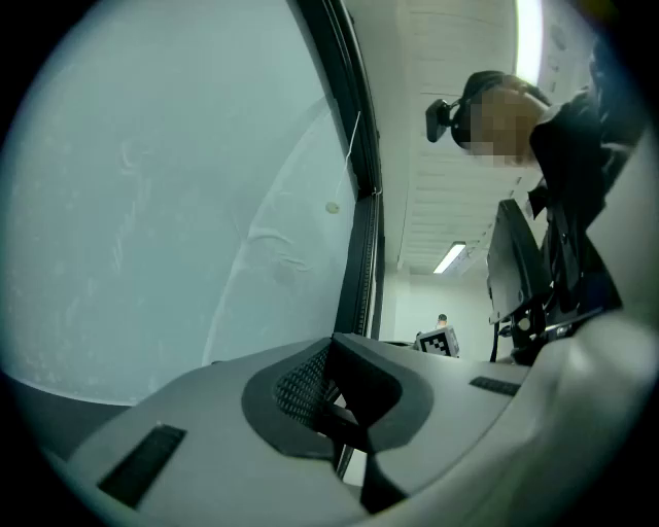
Report the depth value at the point at column 280, row 241. Answer: 21.6 cm
Camera distance of the point at column 257, row 327? Answer: 17.6 cm
need distance the point at column 261, row 349 to the point at column 296, row 148 Answer: 31.8 cm
Estimate how far from the lens the point at column 449, row 200 is. Answer: 196.2 cm
Which is further into the scene, the point at column 296, row 148 or the point at column 455, row 273? Answer: the point at column 455, row 273
What's the depth of the point at column 336, row 246 in this frame? Answer: 45.0 cm
Camera-to-point at column 261, row 349 range? Answer: 17.9 cm
